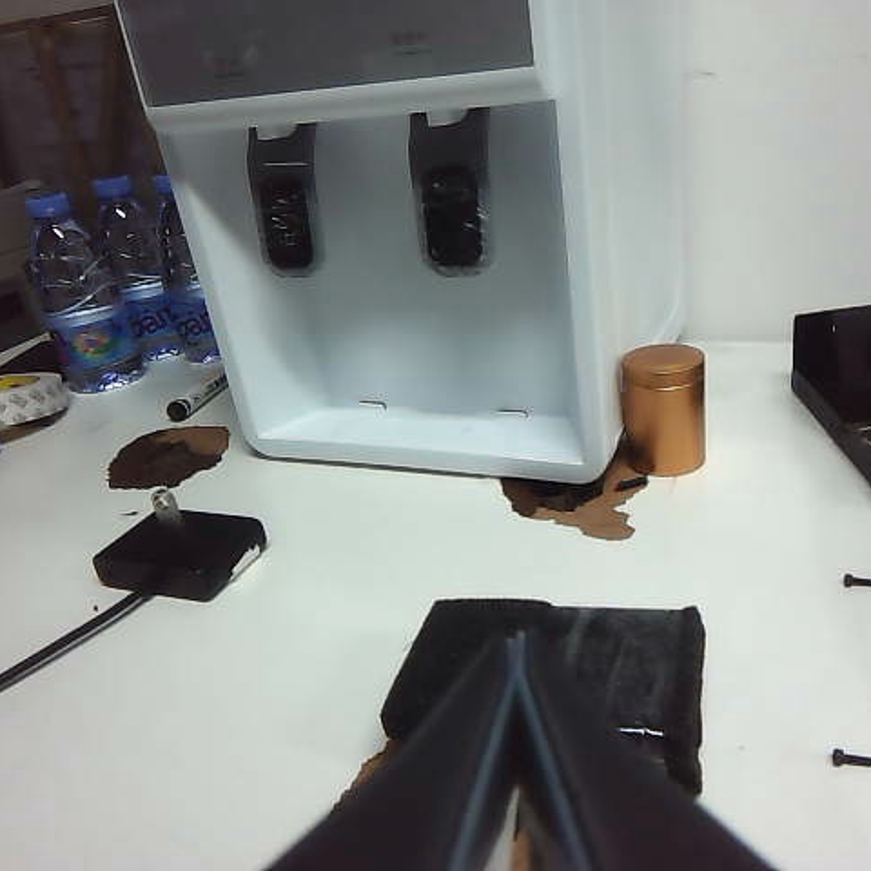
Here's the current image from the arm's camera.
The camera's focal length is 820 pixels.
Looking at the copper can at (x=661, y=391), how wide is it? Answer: Around 4.4 cm across.
